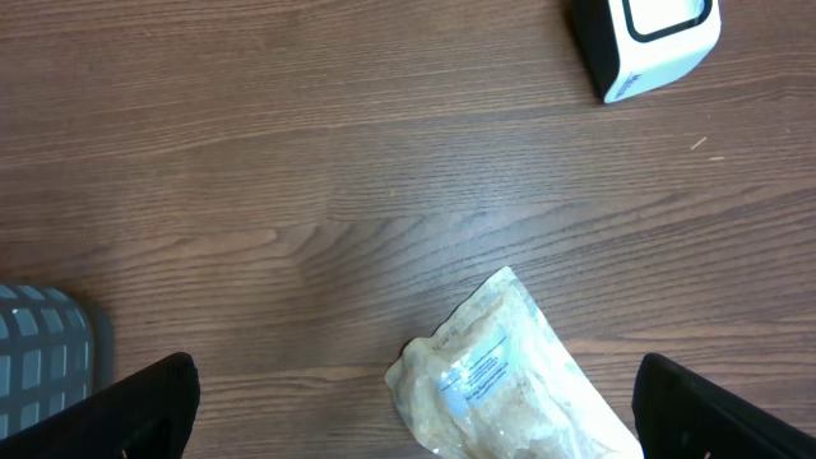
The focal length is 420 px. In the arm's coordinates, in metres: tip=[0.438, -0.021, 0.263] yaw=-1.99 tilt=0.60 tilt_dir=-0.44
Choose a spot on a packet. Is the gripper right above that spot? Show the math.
Packet: at (497, 399)
Spot straight below the gripper: (403, 314)
Error right in the image ~ 0.076 m
Error up in the image ~ -0.065 m
Image right, in the arm's axes = (cos(yaw), sin(yaw)) = (cos(-1.99), sin(-1.99)) = (-0.407, -0.913)
Image up, in the arm's axes = (-sin(yaw), cos(yaw)) = (0.913, -0.407)
Move = error right * image right + error up * image up = 0.076 * (-0.407, -0.913) + (-0.065) * (0.913, -0.407) = (-0.090, -0.043) m
Target = tip + move = (0.438, -0.021) + (-0.090, -0.043) = (0.348, -0.064) m
Length of the move = sqrt((-0.090)**2 + (-0.043)**2) = 0.100 m
Lined up (within 0.02 m)? 0.100 >= 0.02, so no
